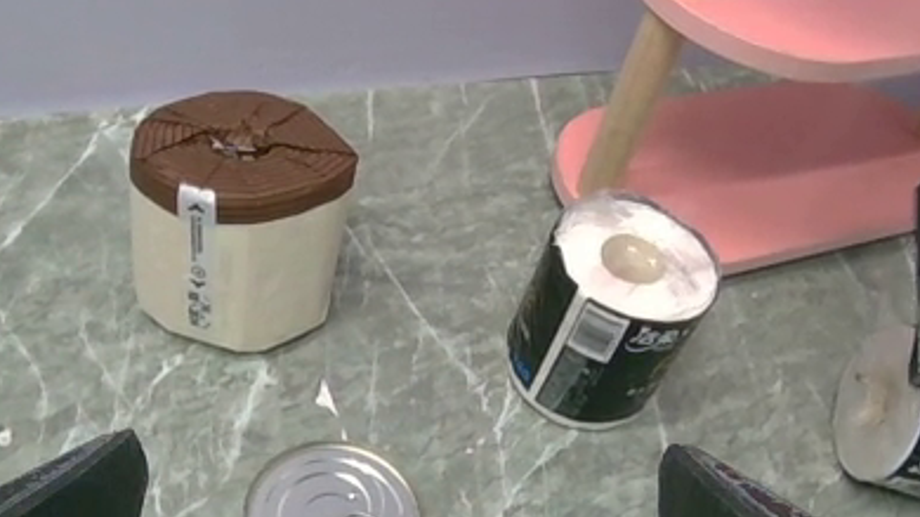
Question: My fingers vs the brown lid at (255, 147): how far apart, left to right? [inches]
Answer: Left by 3.8 in

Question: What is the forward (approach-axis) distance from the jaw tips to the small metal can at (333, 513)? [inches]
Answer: 4.4 in

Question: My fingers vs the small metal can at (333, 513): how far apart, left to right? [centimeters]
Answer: Left by 3.7 cm

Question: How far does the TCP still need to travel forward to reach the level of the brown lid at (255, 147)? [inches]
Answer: 12.8 in

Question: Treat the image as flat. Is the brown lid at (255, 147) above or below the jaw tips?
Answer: Above

